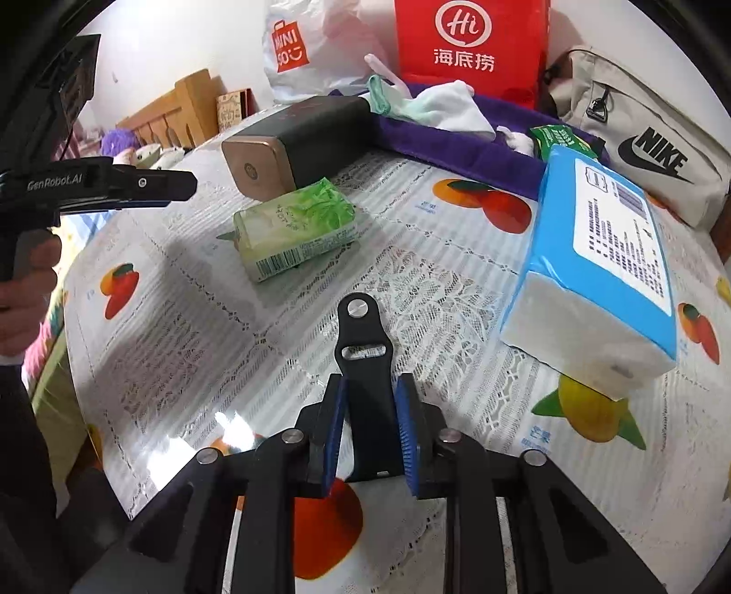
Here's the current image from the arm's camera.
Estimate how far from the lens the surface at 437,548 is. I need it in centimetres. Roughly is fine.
8 cm
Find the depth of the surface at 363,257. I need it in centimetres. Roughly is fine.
17 cm
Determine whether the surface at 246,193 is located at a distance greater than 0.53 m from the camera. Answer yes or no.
No
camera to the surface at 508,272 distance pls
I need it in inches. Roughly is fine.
6 in
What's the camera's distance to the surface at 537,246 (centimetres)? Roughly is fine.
10 cm
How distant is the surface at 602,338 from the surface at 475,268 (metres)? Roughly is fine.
0.09 m
